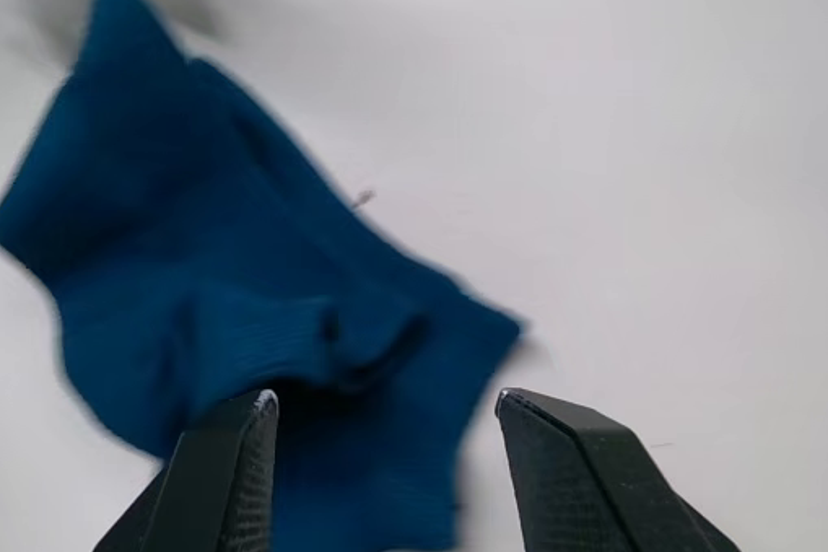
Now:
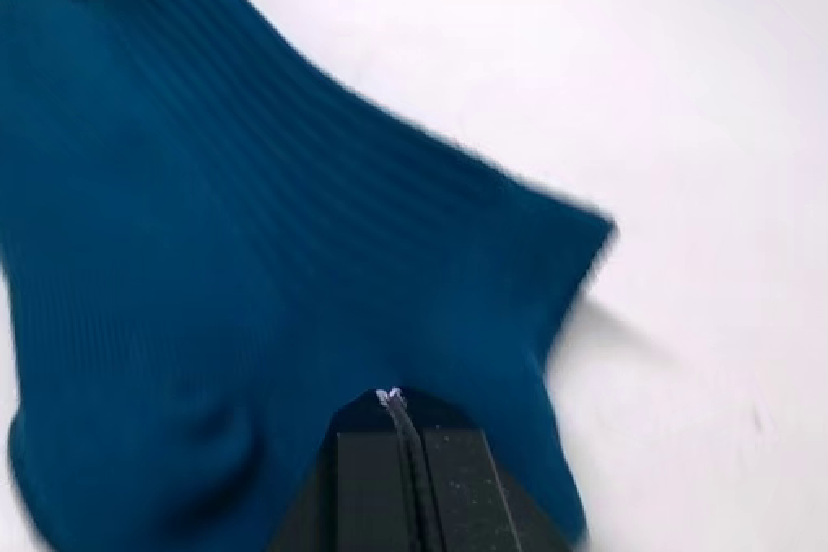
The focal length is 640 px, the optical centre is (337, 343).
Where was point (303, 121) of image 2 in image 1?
[328, 232]
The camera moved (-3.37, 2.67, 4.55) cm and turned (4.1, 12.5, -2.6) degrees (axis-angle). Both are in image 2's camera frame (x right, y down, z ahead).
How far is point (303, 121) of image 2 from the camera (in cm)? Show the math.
Match in image 1: (328, 232)
Lens distortion: small
Without the rotation = (328, 232) rotated by (-4.1, -12.5, 2.6) degrees = (191, 273)
Shift in y = 273 - 121 = 152 px
Pixels from centre = 273 - 343 = -70 px
Depth = (focal length * move down - pixels from centre * move ahead) / shift = (640 * 2.67 - (-70) * 4.55) / 152 = (1708.8 - (-318.5)) / 152 = 2027.3 / 152 = 13.3 cm
